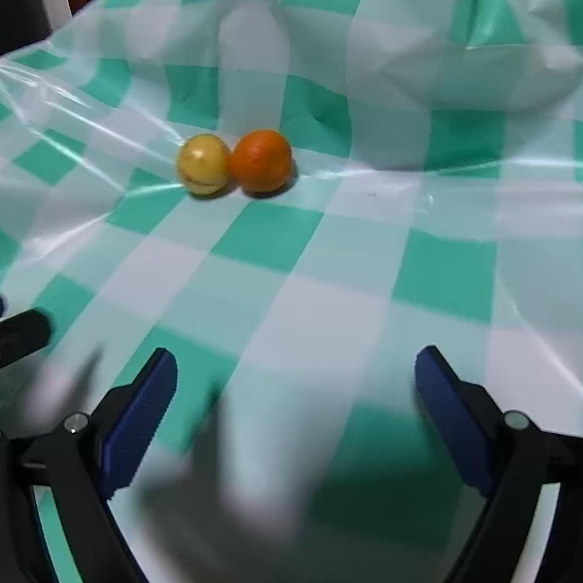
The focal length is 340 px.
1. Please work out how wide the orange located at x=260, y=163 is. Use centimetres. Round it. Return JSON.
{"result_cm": 4}
